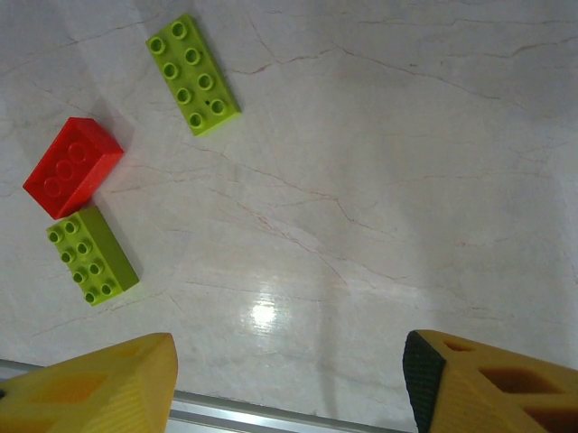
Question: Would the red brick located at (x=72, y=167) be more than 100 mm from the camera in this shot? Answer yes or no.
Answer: Yes

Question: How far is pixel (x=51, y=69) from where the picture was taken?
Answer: 236 mm

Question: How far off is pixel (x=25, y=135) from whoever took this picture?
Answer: 252 mm

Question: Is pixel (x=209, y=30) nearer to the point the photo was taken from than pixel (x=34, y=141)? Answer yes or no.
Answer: Yes

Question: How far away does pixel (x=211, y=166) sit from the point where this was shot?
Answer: 229 mm

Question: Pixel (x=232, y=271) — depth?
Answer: 243 mm

